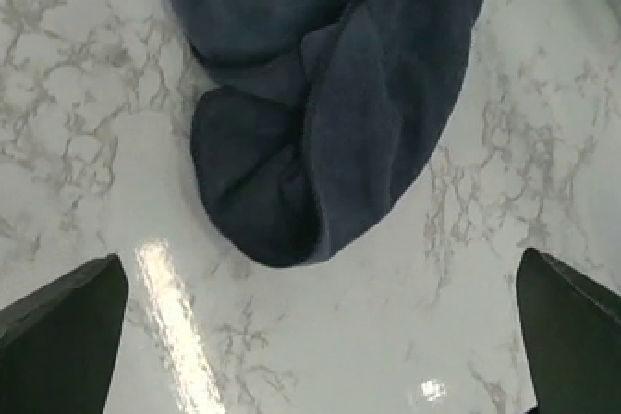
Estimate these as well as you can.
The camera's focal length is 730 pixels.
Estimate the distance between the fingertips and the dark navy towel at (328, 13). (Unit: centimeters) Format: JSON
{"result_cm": 29.3}
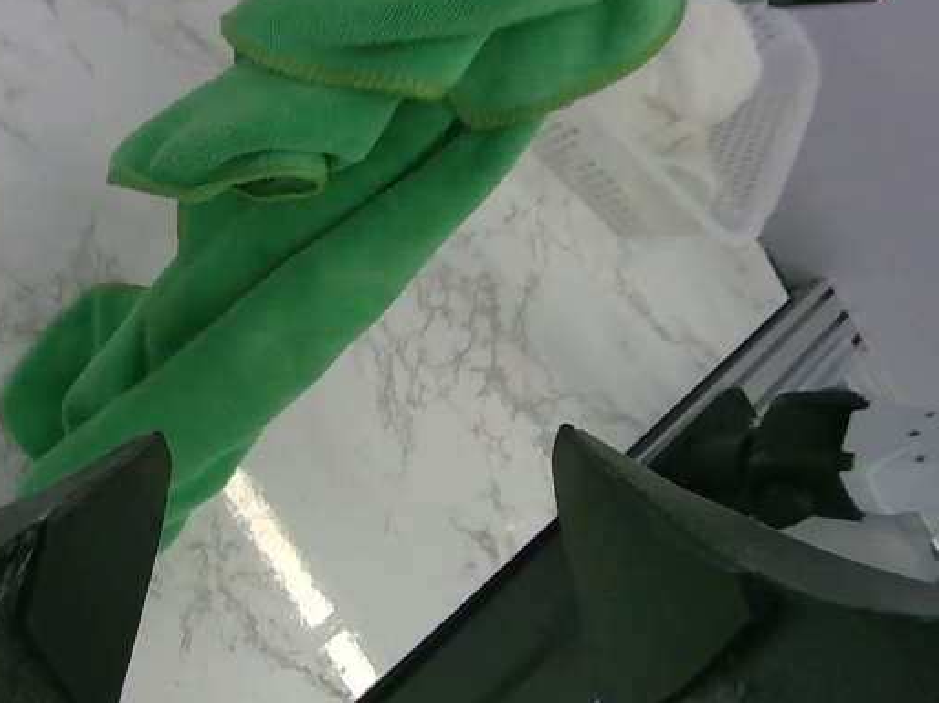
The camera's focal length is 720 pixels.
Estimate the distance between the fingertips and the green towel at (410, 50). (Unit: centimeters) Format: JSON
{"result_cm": 11.5}
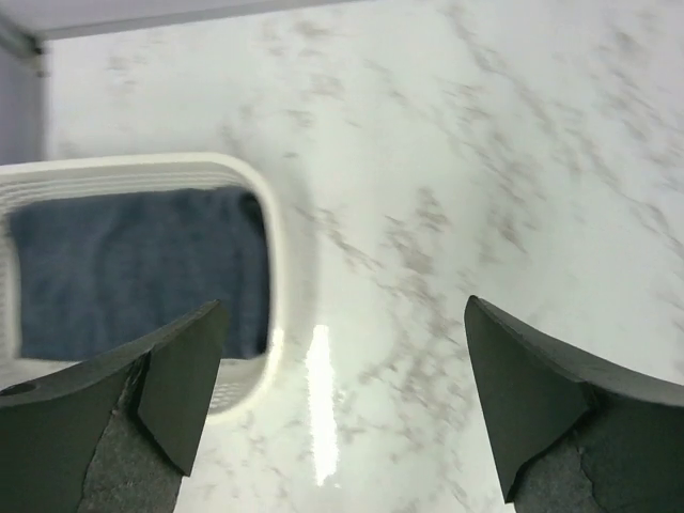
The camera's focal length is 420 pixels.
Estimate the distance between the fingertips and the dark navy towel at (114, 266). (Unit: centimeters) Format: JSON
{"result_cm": 39.0}
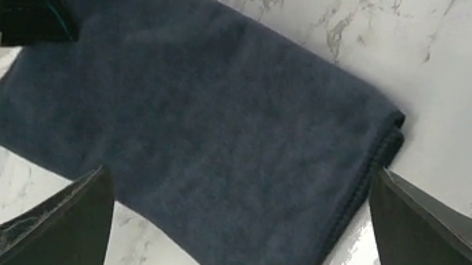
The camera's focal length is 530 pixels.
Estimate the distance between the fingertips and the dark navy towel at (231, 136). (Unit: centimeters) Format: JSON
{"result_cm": 24.8}
